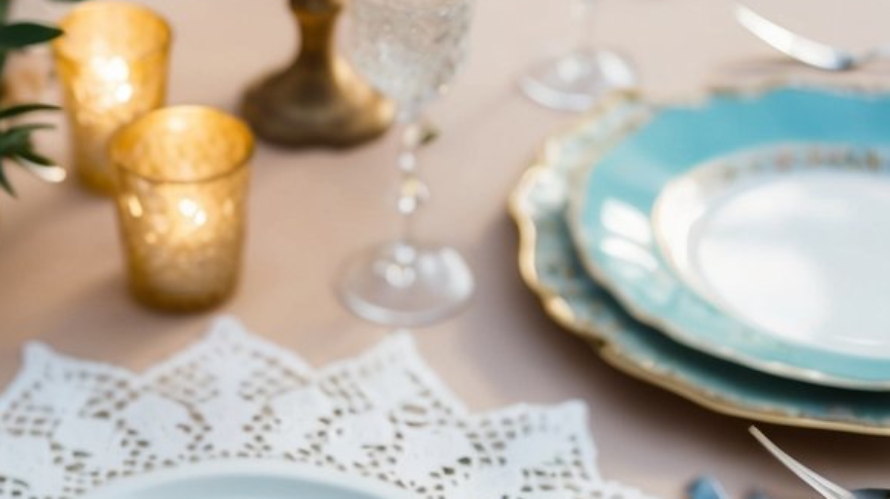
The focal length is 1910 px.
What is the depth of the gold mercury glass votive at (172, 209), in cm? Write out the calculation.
Edges: (181, 106), (181, 313)
True size ≈ 12.5 cm
Size in pixels = 313 - 106 = 207 px
Depth = focal length × true size / size in pixels = 1910 × 12.5 / 207 = 115.3 cm
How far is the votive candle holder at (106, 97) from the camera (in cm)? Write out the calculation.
Edges: (116, 0), (98, 195)
True size ≈ 13.0 cm
Size in pixels = √((116 - 98)² + (195 - 0)²) = 196 px
Depth = focal length × true size / size in pixels = 1910 × 13.0 / 196 = 126.7 cm
